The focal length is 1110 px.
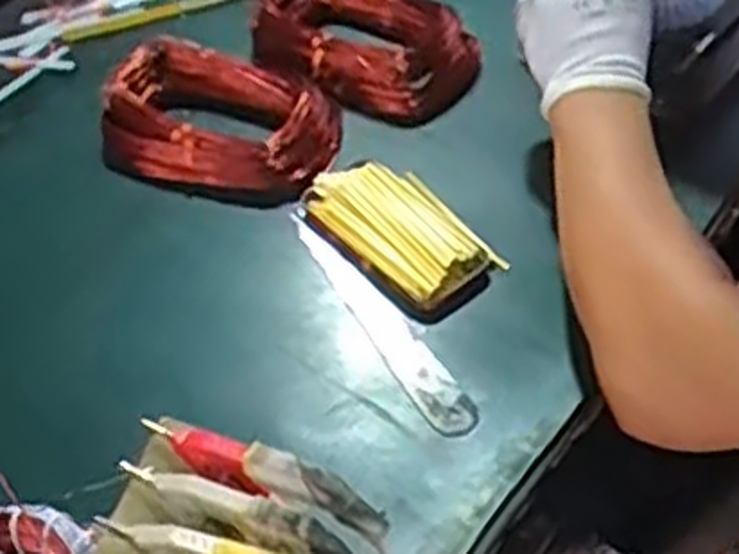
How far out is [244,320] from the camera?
90.0cm

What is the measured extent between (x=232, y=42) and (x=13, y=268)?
1.157ft

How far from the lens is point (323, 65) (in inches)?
37.57

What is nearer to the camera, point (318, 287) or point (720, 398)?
point (720, 398)

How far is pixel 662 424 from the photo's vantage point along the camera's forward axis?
65.3 centimetres

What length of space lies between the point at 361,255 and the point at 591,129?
188mm

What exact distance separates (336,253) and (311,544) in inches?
17.14

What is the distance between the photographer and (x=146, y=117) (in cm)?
92.8

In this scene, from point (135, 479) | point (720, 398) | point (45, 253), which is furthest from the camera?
point (45, 253)

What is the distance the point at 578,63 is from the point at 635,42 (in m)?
0.045

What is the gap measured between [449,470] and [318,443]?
0.087 meters

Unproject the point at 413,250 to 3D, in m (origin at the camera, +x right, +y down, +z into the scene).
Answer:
(0.032, -0.020, 0.826)

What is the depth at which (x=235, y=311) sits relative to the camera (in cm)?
91.4

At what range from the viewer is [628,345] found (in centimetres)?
66.4

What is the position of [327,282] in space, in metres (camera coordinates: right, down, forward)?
(-0.032, 0.004, 0.840)

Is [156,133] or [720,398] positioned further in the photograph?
[156,133]

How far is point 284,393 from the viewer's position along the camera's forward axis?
823mm

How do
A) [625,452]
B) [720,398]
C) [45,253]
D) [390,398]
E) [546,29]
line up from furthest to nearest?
[625,452] → [45,253] → [546,29] → [390,398] → [720,398]

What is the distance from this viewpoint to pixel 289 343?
84.4 centimetres

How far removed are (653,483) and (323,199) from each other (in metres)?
0.718

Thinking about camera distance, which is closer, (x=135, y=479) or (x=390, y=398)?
(x=135, y=479)

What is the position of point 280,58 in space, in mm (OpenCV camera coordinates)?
(-81, -199, 1009)

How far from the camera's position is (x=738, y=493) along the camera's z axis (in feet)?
3.252
